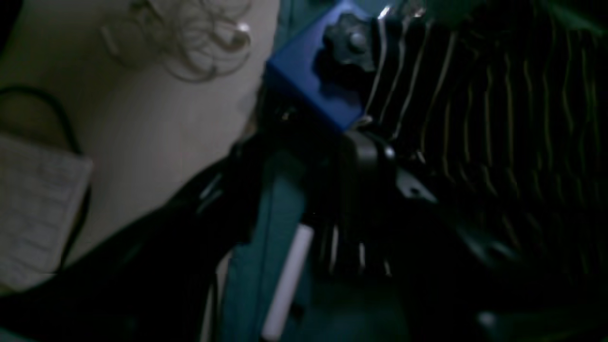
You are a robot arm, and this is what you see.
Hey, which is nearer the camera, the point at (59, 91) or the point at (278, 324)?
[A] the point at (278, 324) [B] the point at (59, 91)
A
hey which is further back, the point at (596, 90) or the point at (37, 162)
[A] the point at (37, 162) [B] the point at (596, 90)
B
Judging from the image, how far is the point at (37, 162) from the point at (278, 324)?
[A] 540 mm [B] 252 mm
B
